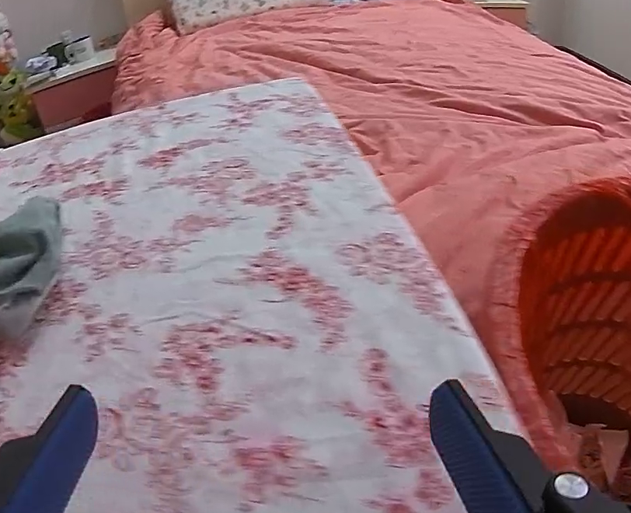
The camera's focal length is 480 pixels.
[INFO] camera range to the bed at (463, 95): 1.042 m
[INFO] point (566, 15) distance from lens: 2.492 m
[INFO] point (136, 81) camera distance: 1.321 m
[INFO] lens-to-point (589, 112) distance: 0.953 m
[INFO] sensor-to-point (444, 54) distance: 1.304 m
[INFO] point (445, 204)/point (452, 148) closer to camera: Point (445, 204)
